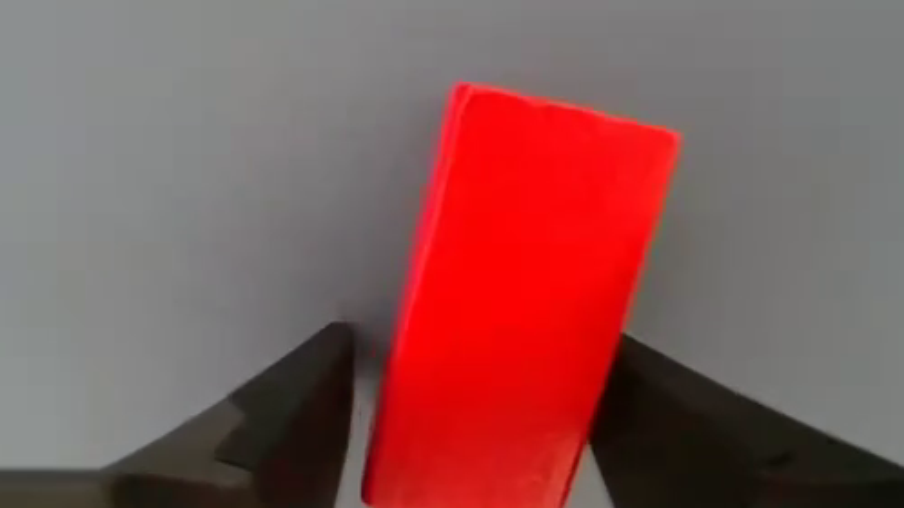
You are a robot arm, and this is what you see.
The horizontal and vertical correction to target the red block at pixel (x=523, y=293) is 0.2 inches right and 0.9 inches up.
